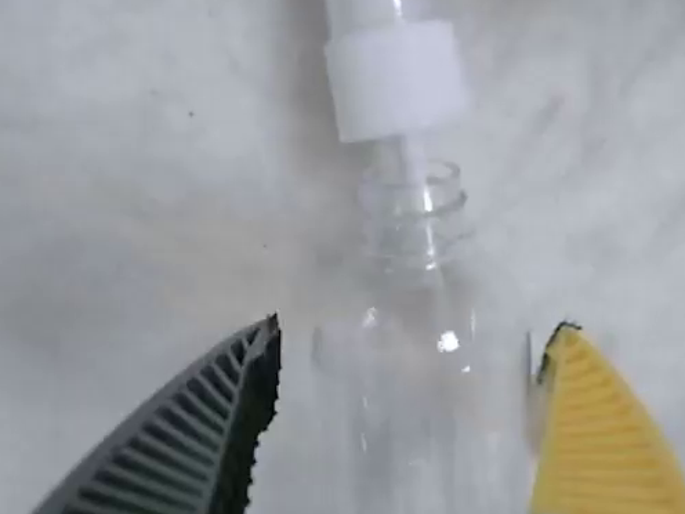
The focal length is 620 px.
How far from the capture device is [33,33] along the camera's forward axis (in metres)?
0.123

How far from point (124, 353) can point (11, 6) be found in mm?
79

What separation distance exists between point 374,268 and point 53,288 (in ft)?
0.243

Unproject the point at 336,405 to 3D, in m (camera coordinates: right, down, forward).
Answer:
(-0.001, 0.034, 0.142)

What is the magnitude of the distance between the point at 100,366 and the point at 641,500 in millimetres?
118

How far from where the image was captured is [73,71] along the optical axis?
126 mm

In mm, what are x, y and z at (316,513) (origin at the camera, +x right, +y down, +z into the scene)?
(-7, 67, 165)

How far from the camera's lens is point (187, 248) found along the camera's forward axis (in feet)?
0.457

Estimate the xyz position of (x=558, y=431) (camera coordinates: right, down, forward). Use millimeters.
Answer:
(34, 27, 98)

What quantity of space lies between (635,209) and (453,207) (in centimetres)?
3.9

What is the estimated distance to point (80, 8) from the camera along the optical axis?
122 millimetres

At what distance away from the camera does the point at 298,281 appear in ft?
0.465

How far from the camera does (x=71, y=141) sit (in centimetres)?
13.1

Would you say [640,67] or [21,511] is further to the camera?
[21,511]

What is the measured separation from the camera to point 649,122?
0.422 feet

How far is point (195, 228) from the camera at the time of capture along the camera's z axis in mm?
138

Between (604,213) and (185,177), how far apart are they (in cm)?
9.0

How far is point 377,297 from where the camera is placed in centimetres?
13.7

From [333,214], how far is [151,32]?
52mm

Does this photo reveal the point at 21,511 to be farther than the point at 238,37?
Yes
